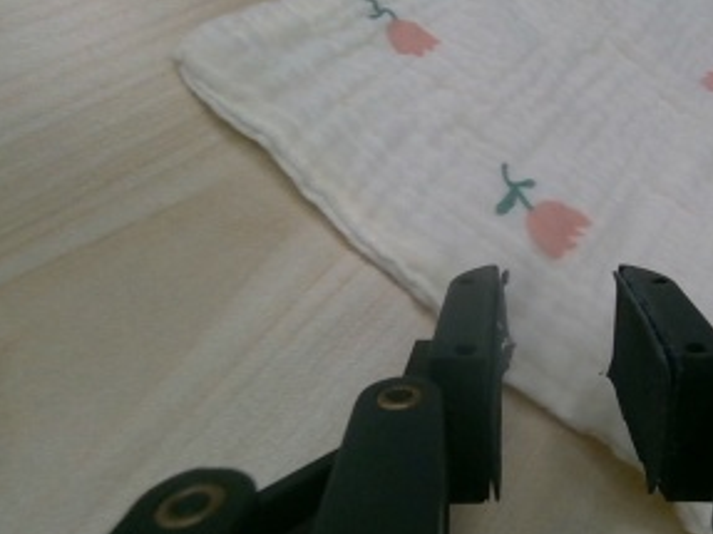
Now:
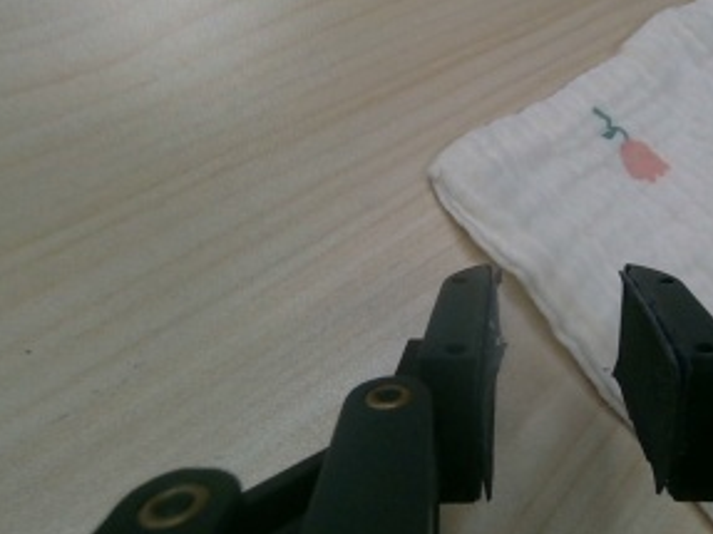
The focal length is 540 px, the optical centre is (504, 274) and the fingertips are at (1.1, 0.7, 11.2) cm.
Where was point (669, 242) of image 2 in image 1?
[432, 108]
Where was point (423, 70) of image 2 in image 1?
out of view
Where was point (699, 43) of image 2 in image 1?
out of view
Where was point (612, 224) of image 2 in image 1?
[370, 93]
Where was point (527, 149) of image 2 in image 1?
[281, 30]
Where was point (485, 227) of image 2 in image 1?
[226, 99]
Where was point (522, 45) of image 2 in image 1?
out of view
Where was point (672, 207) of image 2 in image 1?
[436, 76]
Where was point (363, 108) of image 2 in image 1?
out of view
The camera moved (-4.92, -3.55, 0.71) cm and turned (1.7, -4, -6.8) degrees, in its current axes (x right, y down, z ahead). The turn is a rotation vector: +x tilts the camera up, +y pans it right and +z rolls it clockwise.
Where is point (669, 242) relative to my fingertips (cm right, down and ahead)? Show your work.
In image 1: (432, 108)
Lens distortion: small
Without the rotation = (432, 108) rotated by (-1.7, 4, 6.8) degrees = (489, 121)
Disparity in x = 489 − 669 = -180 px
Pixels from centre = 489 − 504 = -15 px
Depth = (focal length × move right − pixels from centre × move ahead) ÷ disparity = (540 × (-4.92) − (-15) × 0.71) ÷ (-180) = (-2656.8 − (-10.65)) ÷ (-180) = -2646.15 ÷ (-180) = 14.7 cm
Right of the camera = (x − centre x) × depth ÷ focal length = (669 − 504) × 14.7 ÷ 540 = 4.5 cm
Down from the camera = (y − centre y) × depth ÷ focal length = (242 − 274) × 14.7 ÷ 540 = -0.9 cm
From the fingertips = (right, down, depth) − fingertips = (4.5, -0.9, 14.7) − (1.1, 0.7, 11.2) = (3.4, -1.6, 3.5) cm
Between the fingers? no
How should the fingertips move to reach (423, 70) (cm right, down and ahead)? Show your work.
In image 1: out of view, so can't triangulate
Depth by eye ≈ 15.0 cm
Right of the camera = (x − centre x) × depth ÷ focal length = (423 − 504) × 15.0 ÷ 540 = -2.2 cm
Down from the camera = (y − centre y) × depth ÷ focal length = (70 − 274) × 15.0 ÷ 540 = -5.7 cm
From the fingertips = (right, down, depth) − fingertips = (-2.2, -5.7, 15.0) − (1.1, 0.7, 11.2) = (-3.3, -6.4, 3.8) cm
Between the fingers? no
